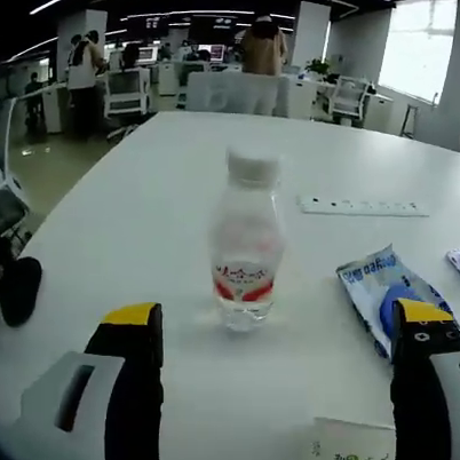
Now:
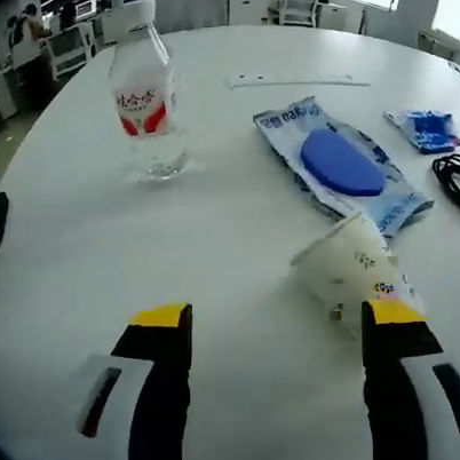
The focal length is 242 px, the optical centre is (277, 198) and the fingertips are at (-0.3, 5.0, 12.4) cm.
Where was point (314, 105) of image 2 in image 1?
[391, 255]
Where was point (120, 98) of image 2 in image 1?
[223, 268]
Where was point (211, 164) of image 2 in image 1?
[291, 317]
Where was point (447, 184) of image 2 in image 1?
out of view
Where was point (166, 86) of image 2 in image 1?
[278, 266]
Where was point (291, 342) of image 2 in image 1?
out of view
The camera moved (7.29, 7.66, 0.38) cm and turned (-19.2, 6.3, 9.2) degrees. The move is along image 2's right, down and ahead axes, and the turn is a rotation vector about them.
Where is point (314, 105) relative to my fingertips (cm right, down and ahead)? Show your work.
In image 1: (391, 255)
Lens distortion: too large to triangulate
Depth by eye: about 31.3 cm
Right of the camera: about 5.0 cm
Down from the camera: about -12.8 cm
From the fingertips = (right, down, depth) - fingertips = (5.0, -12.8, 31.3) - (-0.3, 5.0, 12.4) = (5.3, -17.8, 18.9) cm
Would the fingertips close on that exact spot? no
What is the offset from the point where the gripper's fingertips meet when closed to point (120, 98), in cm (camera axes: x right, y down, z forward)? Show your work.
In image 1: (223, 268)
Lens distortion: too large to triangulate
Depth by eye: about 15.0 cm
Right of the camera: about -12.4 cm
Down from the camera: about -7.9 cm
From the fingertips = (right, down, depth) - fingertips = (-12.4, -7.9, 15.0) - (-0.3, 5.0, 12.4) = (-12.1, -12.9, 2.6) cm
Would the fingertips close on that exact spot? no
